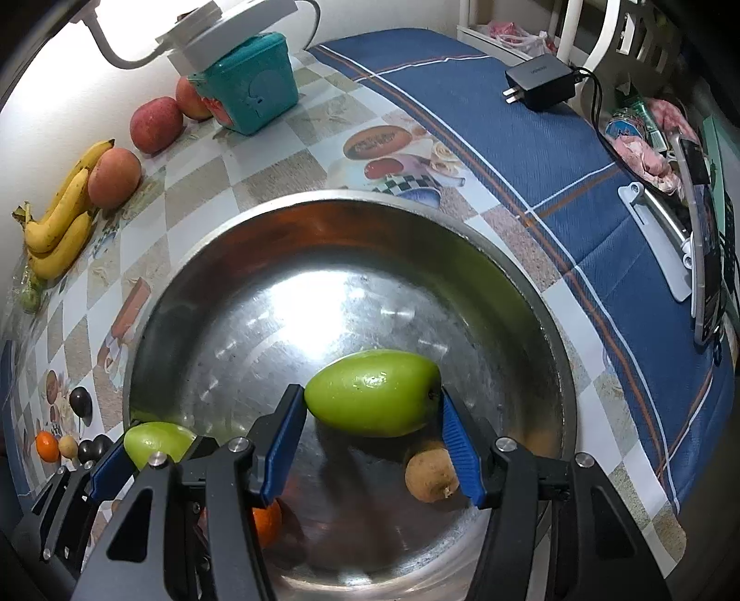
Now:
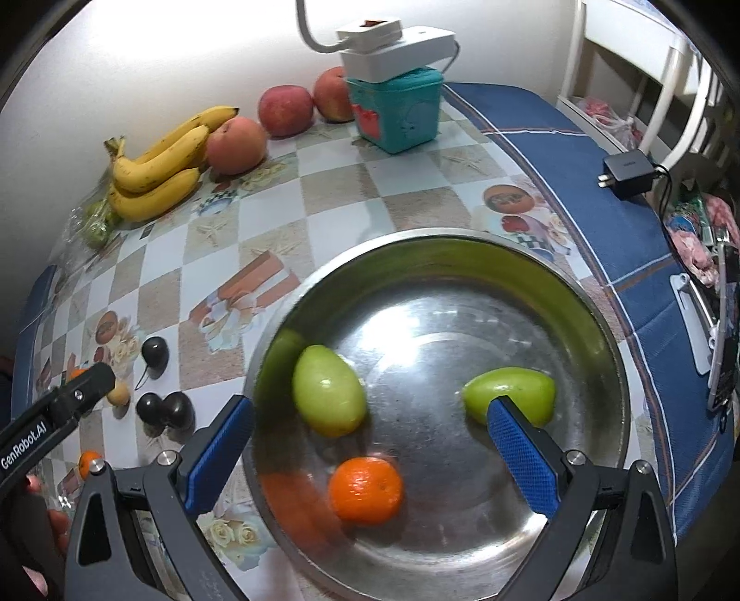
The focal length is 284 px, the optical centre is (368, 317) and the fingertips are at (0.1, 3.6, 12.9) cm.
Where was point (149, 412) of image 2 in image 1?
[87, 458]
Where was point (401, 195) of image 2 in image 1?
[252, 177]
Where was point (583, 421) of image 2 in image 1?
[507, 402]
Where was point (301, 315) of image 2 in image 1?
[159, 339]
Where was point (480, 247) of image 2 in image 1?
[323, 208]
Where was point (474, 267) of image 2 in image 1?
[326, 233]
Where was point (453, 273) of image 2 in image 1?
[305, 248]
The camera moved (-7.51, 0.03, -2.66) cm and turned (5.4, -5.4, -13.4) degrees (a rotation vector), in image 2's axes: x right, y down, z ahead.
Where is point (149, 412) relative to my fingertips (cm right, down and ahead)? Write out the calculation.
In image 1: (87, 458)
Lens distortion: too large to triangulate
Estimated depth: about 16.2 cm
Right of the camera: about -16.9 cm
Down from the camera: about 7.3 cm
Offset = (right, down, depth) - fingertips = (-16.9, 7.3, 16.2) - (0.1, 3.6, 12.9) = (-17.0, 3.7, 3.3) cm
Between the fingers? no
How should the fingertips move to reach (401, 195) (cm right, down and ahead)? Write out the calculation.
In image 1: (252, 177)
Lens distortion: too large to triangulate
Estimated depth: about 23.1 cm
Right of the camera: about 2.9 cm
Down from the camera: about -10.7 cm
Offset = (right, down, depth) - fingertips = (2.9, -10.7, 23.1) - (0.1, 3.6, 12.9) = (2.8, -14.3, 10.2) cm
Between the fingers? no
